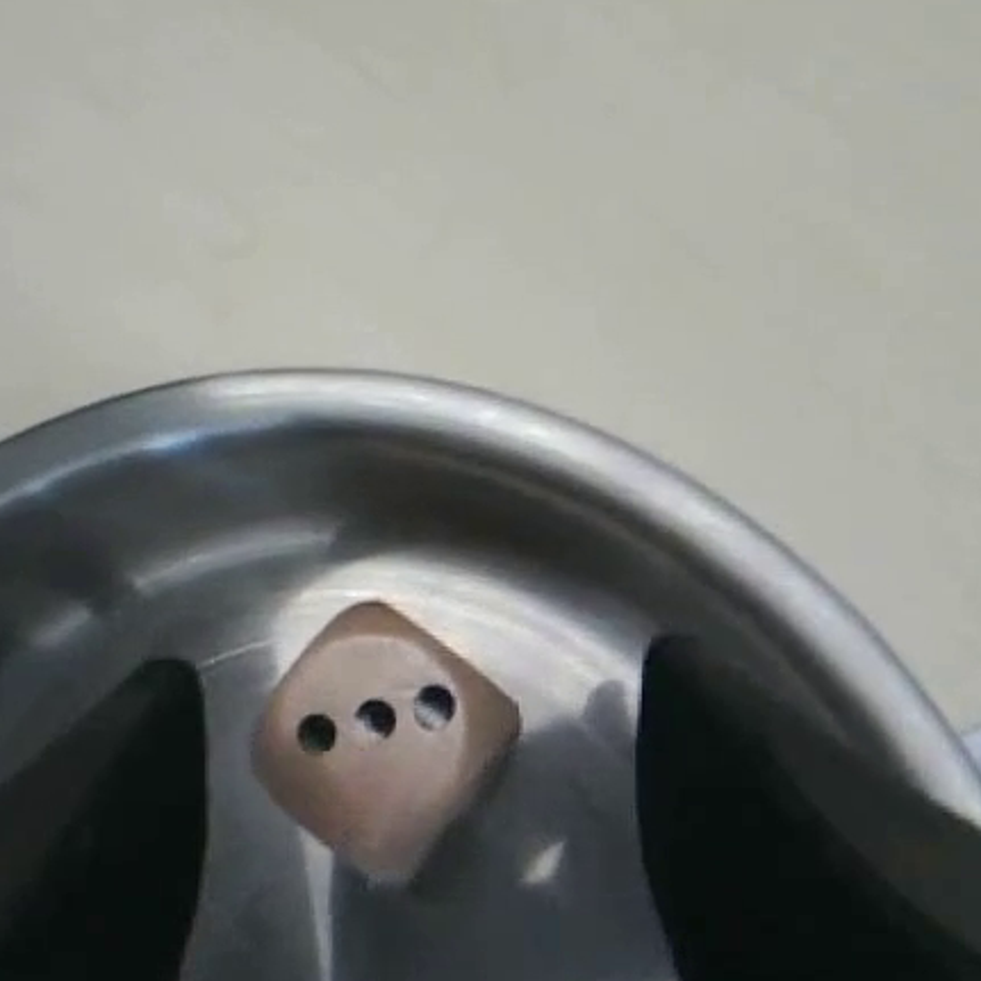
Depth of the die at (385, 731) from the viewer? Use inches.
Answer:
About 6.1 in
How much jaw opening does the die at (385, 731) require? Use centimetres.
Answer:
About 3.0 cm
